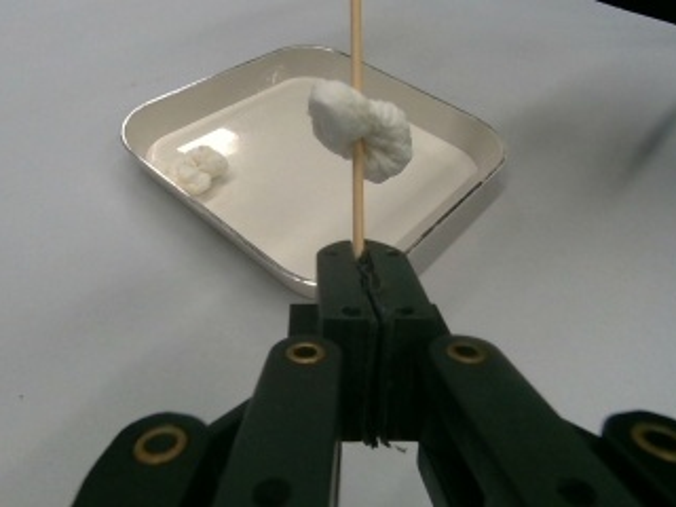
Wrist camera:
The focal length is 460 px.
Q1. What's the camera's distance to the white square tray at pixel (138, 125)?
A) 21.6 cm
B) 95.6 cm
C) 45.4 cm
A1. A)

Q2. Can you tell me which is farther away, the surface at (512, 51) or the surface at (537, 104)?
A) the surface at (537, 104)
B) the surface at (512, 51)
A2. B)

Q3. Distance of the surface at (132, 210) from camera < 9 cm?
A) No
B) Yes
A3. A)

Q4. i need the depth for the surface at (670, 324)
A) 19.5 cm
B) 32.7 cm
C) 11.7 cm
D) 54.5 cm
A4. A)

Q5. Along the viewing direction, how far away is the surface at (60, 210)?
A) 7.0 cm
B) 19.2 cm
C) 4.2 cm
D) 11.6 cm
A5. B)

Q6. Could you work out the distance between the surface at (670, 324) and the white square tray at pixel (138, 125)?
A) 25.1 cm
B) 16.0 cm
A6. A)

